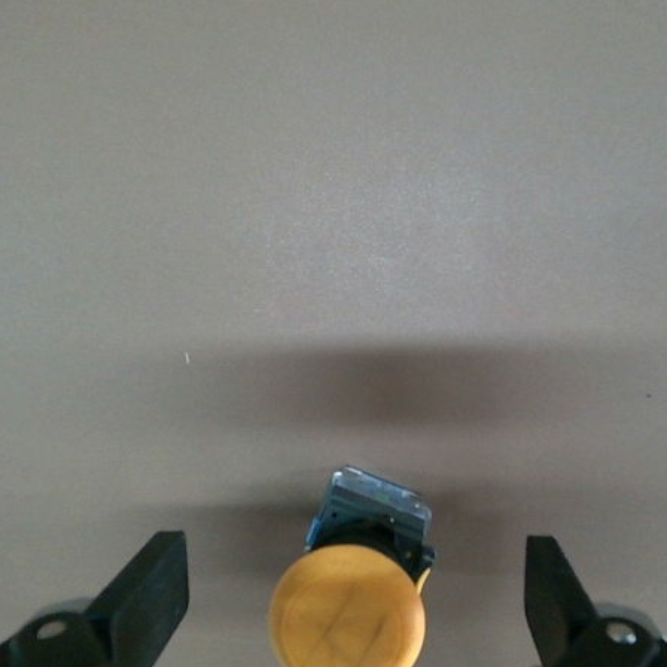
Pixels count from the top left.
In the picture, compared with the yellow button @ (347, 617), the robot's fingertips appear higher.
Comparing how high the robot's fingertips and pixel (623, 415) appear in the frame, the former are lower.
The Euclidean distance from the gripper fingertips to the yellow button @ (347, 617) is 2.7 centimeters.
